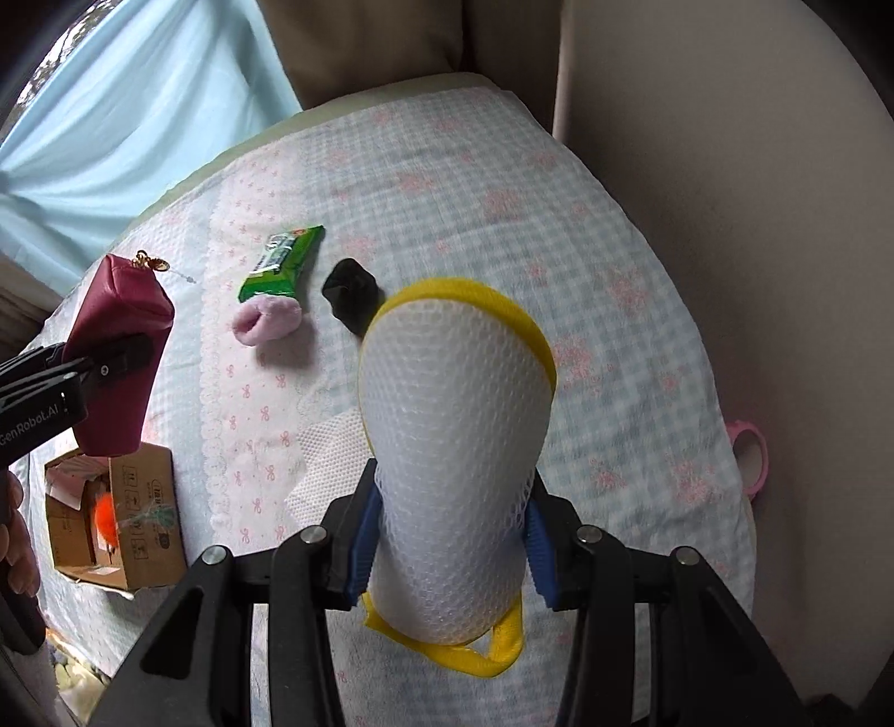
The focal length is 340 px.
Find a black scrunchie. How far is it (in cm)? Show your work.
Location: (352, 294)
Endpoints: (334, 316), (372, 275)
Apparent span = sqrt((372 - 334)**2 + (316 - 275)**2) = 56 px
True span ~ 5.1 cm
Distance from the camera = focal length * true span / apparent span = 340 * 5.1 / 56 = 31.0 cm
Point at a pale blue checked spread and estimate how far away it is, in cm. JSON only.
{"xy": [559, 235], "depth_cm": 32.6}
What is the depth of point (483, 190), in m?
0.357
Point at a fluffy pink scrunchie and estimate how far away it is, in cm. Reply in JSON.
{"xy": [267, 320], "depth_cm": 29.0}
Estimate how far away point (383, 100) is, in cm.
45.7
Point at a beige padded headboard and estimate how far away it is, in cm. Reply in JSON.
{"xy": [699, 168], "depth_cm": 30.9}
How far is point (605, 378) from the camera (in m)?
0.277
